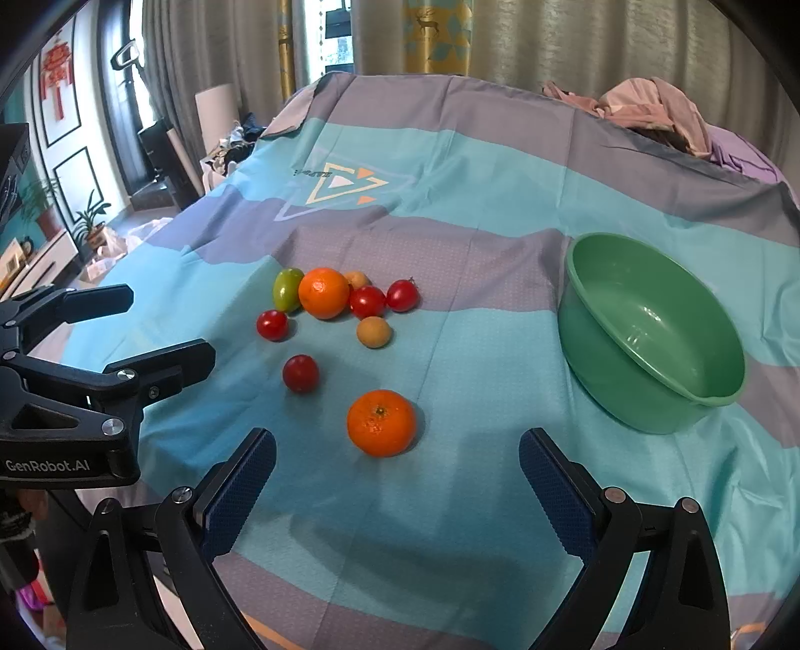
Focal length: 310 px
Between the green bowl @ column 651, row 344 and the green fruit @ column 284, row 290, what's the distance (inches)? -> 14.7 inches
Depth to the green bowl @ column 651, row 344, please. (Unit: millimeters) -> 245 millimeters
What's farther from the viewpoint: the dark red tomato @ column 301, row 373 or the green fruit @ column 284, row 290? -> the green fruit
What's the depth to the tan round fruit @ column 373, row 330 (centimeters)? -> 23.8 centimeters
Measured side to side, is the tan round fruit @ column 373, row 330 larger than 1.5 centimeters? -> yes
